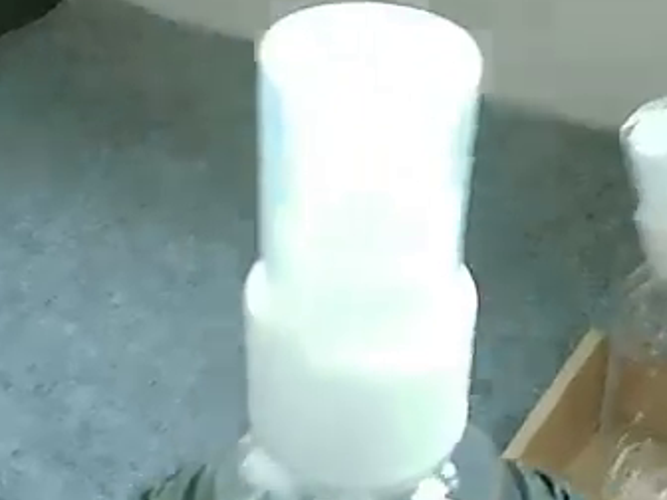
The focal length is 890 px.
(1) How far from the camera would you say the spot at pixel (662, 161) is?
Solution: 21.0cm
(2) The spot at pixel (437, 467): less than 6cm from camera?
Solution: no
(3) what is distance of the spot at pixel (197, 195) to the camera
Solution: 47.7cm
